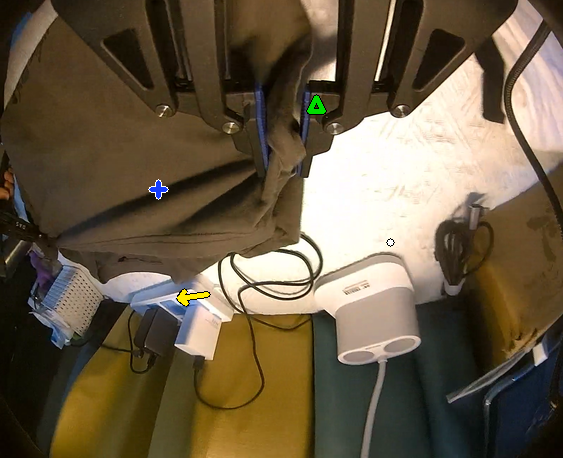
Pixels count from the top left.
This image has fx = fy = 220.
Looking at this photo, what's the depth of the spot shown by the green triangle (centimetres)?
6.7 centimeters.
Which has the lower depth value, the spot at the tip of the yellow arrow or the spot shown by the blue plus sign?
The spot shown by the blue plus sign.
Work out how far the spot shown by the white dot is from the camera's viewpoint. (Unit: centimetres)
17.7 centimeters.
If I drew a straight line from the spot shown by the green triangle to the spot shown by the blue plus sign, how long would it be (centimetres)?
14.0 centimeters.
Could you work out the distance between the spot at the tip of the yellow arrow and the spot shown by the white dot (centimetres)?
23.8 centimeters.
